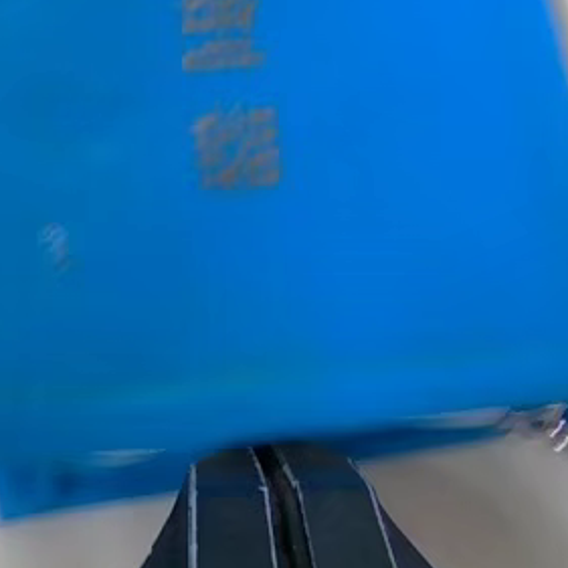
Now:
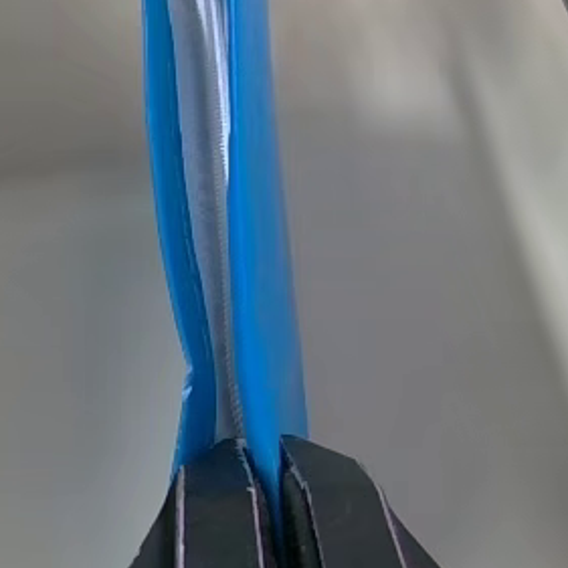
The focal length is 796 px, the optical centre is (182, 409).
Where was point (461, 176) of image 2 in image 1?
out of view
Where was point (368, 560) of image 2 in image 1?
on the gripper
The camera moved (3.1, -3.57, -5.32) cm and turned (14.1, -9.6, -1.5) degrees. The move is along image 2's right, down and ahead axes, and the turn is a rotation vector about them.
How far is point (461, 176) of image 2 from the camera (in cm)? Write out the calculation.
In image 1: out of view, so can't triangulate
Estimated depth ≈ 19.7 cm
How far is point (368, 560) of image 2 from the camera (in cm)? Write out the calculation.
In image 1: it moves with the camera, so can't triangulate
Estimated depth ≈ 6.7 cm
